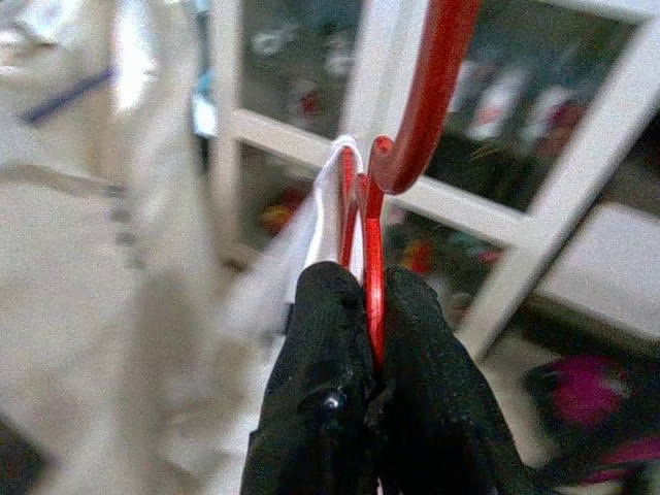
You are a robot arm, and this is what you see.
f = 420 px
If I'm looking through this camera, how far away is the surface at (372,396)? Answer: Estimated at 6.7 centimetres.
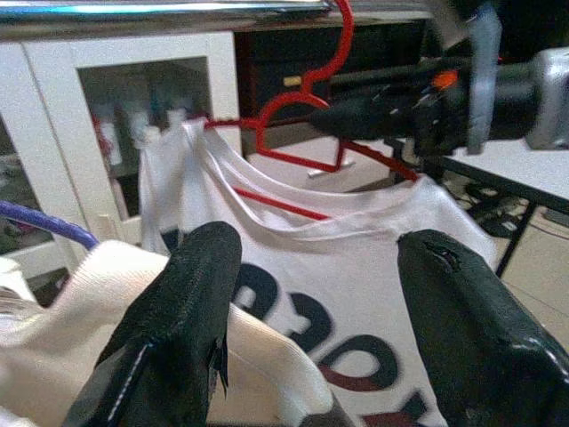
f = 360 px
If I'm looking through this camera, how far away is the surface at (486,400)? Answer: Estimated at 6.1 centimetres.
